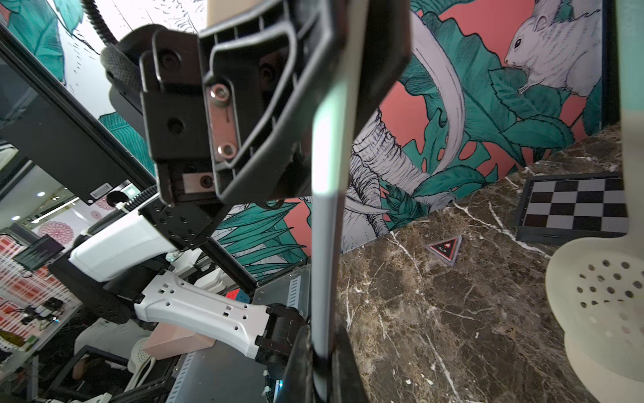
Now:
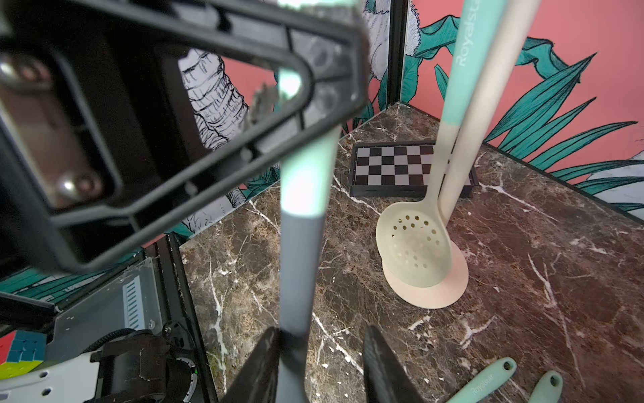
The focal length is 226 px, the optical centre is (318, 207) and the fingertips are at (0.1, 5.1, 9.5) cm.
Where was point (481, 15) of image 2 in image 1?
out of view
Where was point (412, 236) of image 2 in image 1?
[617, 294]
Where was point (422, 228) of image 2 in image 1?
[630, 283]
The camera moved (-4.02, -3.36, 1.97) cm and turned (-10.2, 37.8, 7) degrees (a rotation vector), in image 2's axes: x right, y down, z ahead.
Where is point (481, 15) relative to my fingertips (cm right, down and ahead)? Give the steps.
In image 1: out of view, so can't triangulate
Depth ≈ 11.0 cm
Right of the camera ≈ 7.9 cm
Down from the camera ≈ -8.7 cm
Offset = (right, down, depth) - fingertips = (7.9, -8.7, 11.0) - (0.1, 5.1, 9.5) = (7.8, -13.8, 1.5) cm
Is that point where the fingertips would close? no
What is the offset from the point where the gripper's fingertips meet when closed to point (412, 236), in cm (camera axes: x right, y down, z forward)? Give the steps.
In image 1: (617, 294)
Lens distortion: small
Without the rotation = (617, 294) rotated by (10.2, -37.8, -7) degrees = (378, 211)
Shift in x = 378 - 412 = -34 px
Pixels from centre = 378 - 318 = 60 px
Depth = (focal length * move right - pixels from centre * move ahead) / shift = (226 * (-4.02) - 60 * 1.97) / (-34) = (-908.52 - 118.2) / (-34) = -1026.72 / (-34) = 30.2 cm
Right of the camera ≈ 12.6 cm
Down from the camera ≈ 3.7 cm
Offset = (right, down, depth) - fingertips = (12.6, 3.7, 30.2) - (0.1, 5.1, 9.5) = (12.5, -1.4, 20.7) cm
Is that point where the fingertips would close? no
